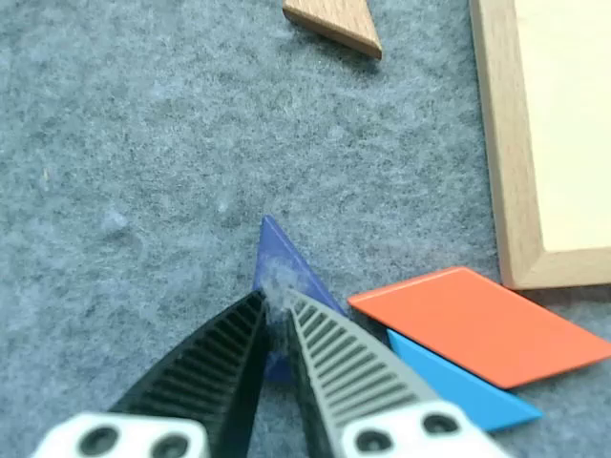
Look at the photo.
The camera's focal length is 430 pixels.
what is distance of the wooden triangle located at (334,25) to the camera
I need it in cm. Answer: 12.6cm
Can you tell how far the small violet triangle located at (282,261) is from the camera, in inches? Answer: 4.9in
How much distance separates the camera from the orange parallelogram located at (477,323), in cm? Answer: 11.8cm
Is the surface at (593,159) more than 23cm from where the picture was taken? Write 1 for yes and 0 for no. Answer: 0
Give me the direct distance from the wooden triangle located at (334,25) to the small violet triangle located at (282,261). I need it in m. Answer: 0.071m
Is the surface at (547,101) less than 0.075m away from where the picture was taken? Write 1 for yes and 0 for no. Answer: 0
